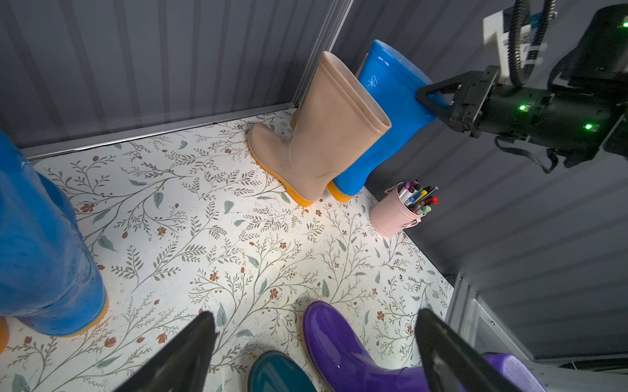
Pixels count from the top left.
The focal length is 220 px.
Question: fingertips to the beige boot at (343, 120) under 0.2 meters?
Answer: No.

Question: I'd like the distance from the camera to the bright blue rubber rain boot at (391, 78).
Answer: 0.371 meters.

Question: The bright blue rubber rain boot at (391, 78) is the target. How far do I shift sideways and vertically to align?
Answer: Right 0.131 meters; up 0.086 meters.

